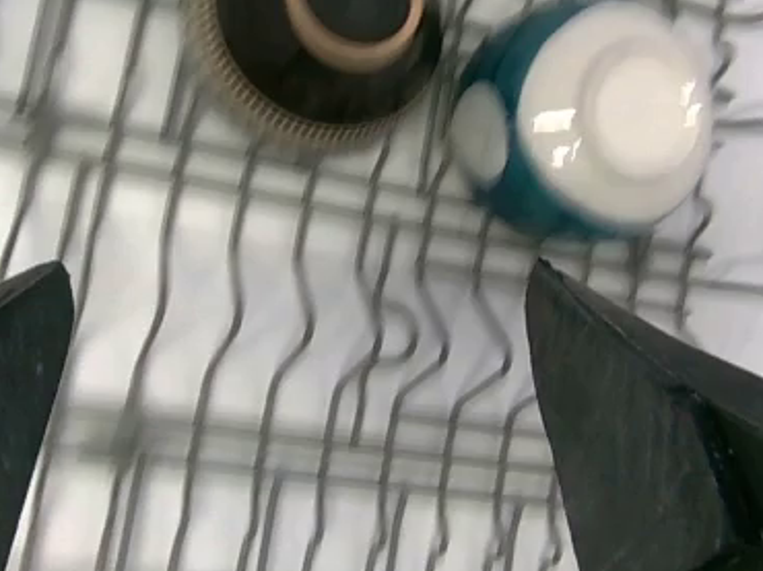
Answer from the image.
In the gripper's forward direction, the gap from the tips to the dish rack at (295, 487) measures 0.04 m.
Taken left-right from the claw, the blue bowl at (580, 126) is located 0.11 m to the right.
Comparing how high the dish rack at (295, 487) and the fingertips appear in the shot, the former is lower.
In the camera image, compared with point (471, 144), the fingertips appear lower.
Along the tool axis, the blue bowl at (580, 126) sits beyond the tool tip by 0.15 m.
